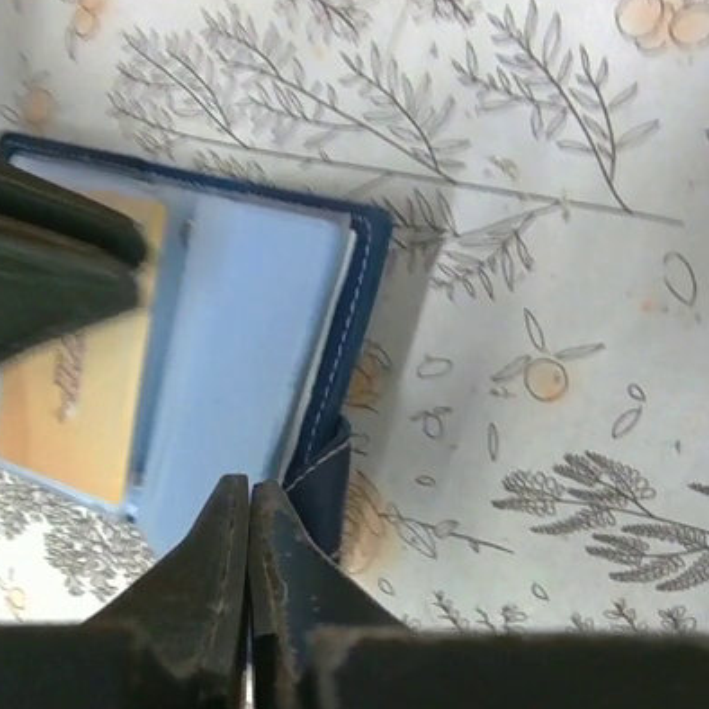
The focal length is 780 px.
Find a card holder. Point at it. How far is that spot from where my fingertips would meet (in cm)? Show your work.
Where the fingertips would meet: at (251, 497), depth ≈ 14.9 cm
Card holder: at (207, 402), depth ≈ 20.3 cm
Forward = object depth − fingertip depth = 20.3 − 14.9 = 5.4 cm
Right of the fingertips ≈ -1.2 cm
Down from the fingertips ≈ -1.8 cm
Straight-line distance = √(forward² + right² + down²) = √(5.4² + (-1.2)² + (-1.8)²) = 5.8 cm
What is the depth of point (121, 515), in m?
0.225
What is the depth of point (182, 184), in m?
0.209
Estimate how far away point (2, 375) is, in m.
0.243
